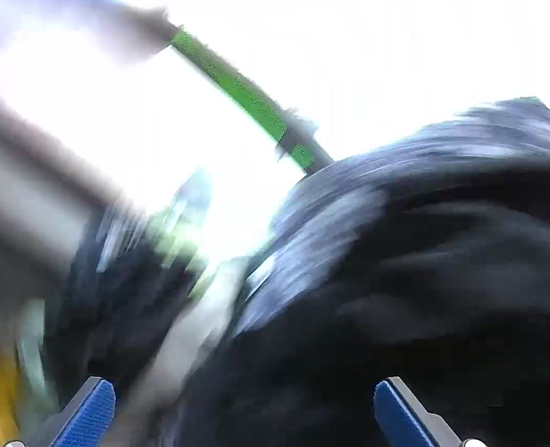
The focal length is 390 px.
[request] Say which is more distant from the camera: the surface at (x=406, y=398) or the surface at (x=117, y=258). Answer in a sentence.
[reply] The surface at (x=117, y=258) sits farther back.
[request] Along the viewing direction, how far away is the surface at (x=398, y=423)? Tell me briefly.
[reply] 8.0cm or so.
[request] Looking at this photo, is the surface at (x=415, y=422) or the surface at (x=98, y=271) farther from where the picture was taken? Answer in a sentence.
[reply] The surface at (x=98, y=271), it's more distant.
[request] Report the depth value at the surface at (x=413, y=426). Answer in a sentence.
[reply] It's about 7.2cm away.
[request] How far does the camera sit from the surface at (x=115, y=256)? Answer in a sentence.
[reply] It's roughly 39.7cm from the lens.
